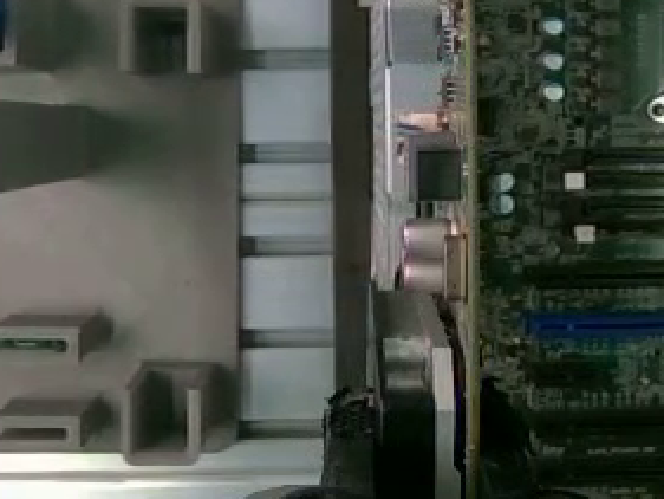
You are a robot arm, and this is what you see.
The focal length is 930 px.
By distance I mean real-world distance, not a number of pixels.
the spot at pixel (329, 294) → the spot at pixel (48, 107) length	5.5in
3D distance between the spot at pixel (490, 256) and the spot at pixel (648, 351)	3.0in
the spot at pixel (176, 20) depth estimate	14.1in
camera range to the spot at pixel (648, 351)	15.2in
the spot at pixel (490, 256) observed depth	15.0in
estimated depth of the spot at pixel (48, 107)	13.3in
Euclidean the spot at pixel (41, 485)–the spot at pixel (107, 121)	6.2in
